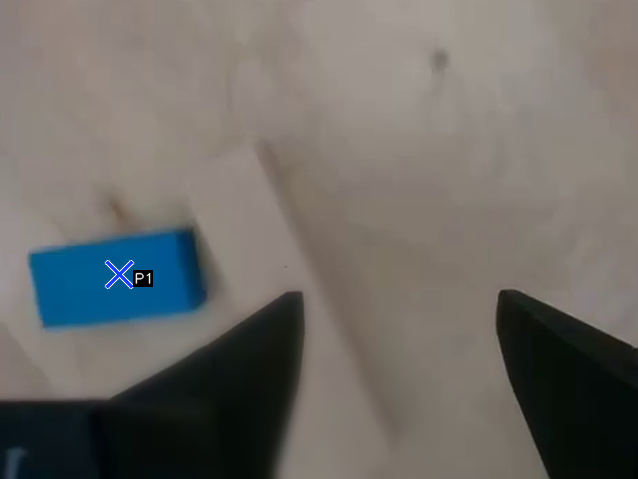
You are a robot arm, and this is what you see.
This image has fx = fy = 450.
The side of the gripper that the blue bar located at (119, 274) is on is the left.
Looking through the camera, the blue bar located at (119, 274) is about 157 millimeters away.
